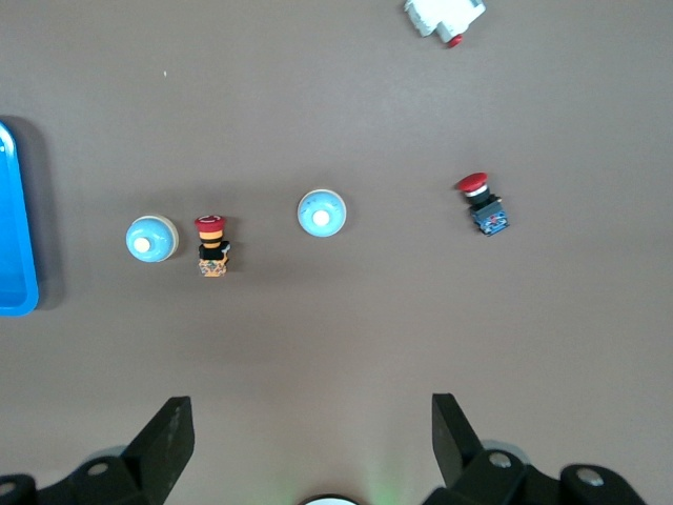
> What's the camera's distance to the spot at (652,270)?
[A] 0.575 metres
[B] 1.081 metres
A
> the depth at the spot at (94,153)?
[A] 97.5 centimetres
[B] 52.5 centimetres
B
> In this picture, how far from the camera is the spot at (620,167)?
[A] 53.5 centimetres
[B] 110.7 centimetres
A
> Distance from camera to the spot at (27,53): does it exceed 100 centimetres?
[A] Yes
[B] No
B
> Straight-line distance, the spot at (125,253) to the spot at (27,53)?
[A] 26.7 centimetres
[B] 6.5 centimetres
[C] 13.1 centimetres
A
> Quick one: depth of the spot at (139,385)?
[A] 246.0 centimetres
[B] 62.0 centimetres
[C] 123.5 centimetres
B
